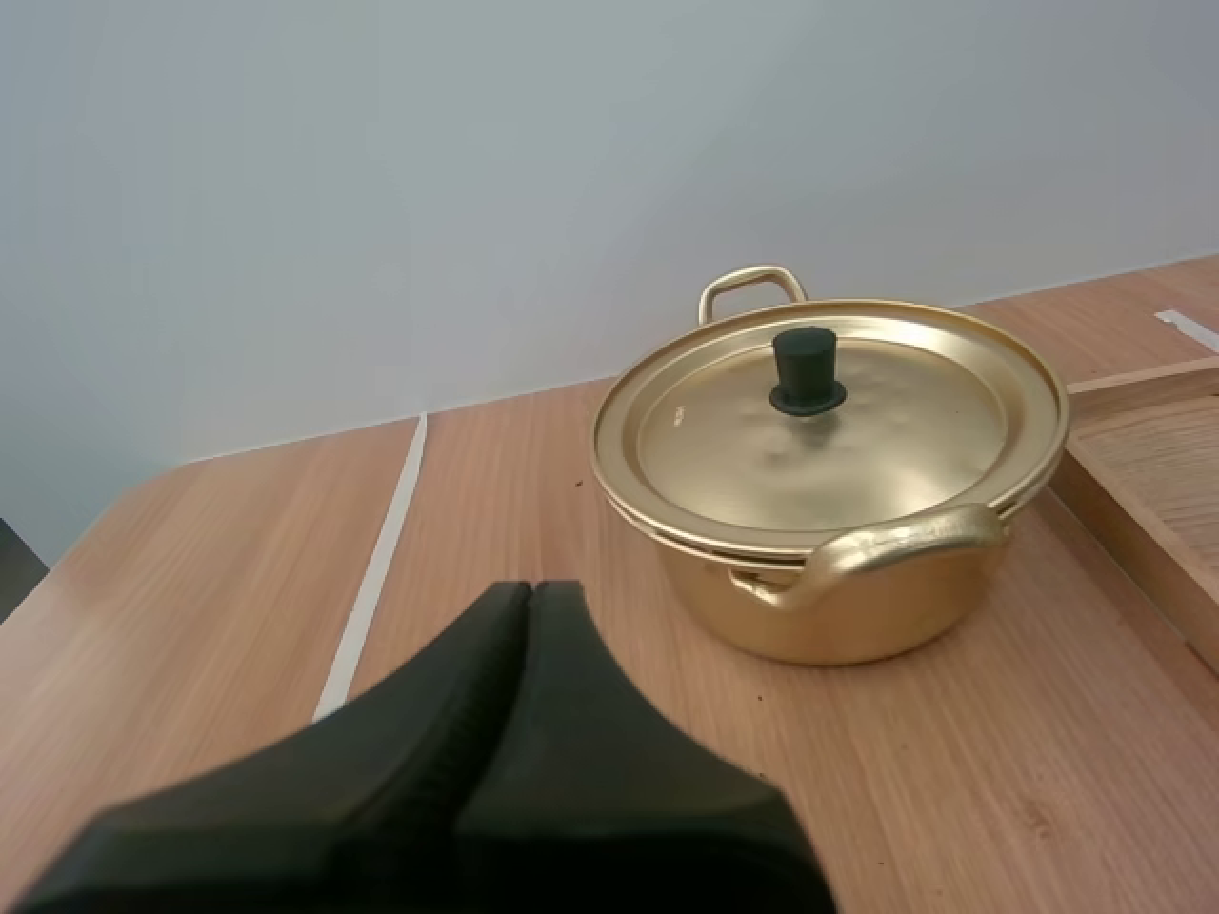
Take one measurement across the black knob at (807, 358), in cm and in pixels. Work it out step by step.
Real span ≈ 3.1 cm
Edges: (807, 328), (807, 414)
Span in the image = 414 - 328 = 86 px
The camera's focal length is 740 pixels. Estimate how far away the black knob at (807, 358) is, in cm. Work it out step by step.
Distance from the camera = focal length * real span / span in the image = 740 * 3.1 / 86 = 26.7 cm
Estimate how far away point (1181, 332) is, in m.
0.404
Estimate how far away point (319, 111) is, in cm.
40.2
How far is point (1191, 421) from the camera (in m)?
0.326
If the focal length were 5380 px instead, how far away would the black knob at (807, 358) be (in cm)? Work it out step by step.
Distance from the camera = focal length * real span / span in the image = 5380 * 3.1 / 86 = 193.9 cm
